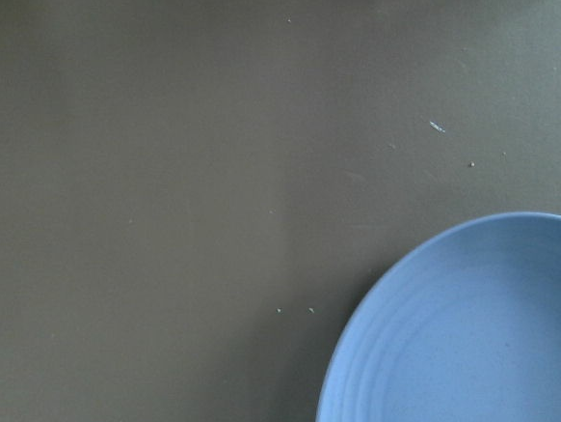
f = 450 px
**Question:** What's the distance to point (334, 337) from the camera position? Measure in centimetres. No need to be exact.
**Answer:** Roughly 25 cm from the viewpoint.

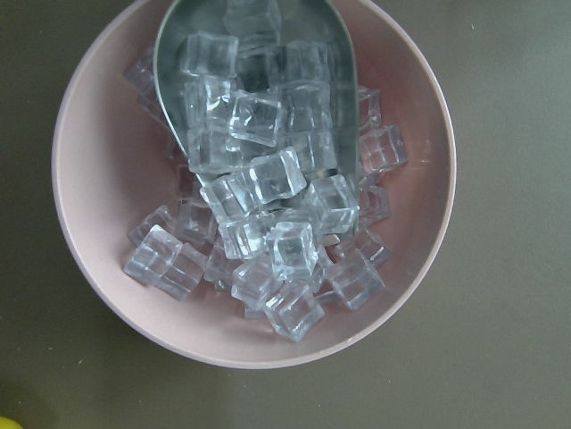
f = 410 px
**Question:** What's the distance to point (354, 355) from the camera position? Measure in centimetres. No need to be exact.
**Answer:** Roughly 31 cm from the viewpoint.

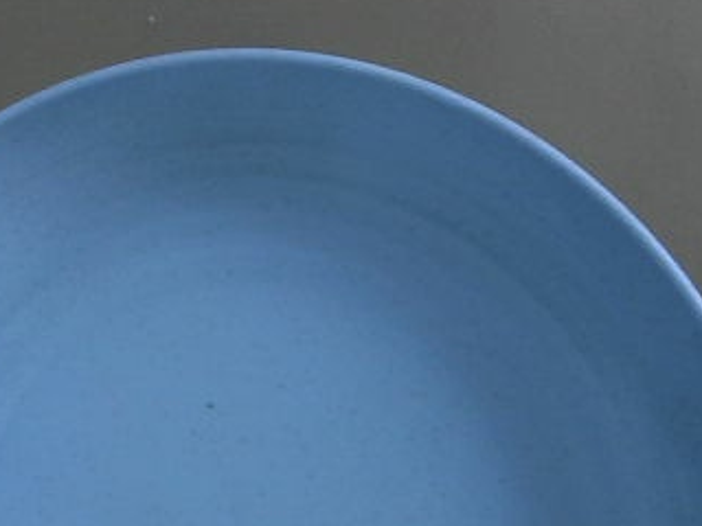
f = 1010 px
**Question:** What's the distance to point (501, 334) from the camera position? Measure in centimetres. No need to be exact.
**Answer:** Roughly 22 cm from the viewpoint.

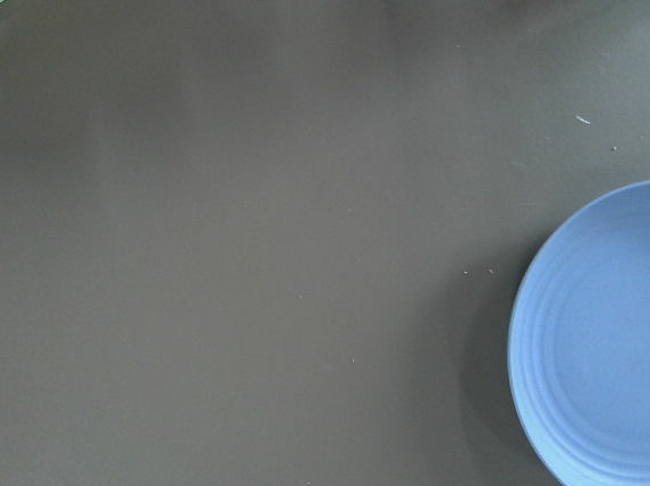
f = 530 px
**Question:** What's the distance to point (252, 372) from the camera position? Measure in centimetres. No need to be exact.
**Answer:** Roughly 34 cm from the viewpoint.

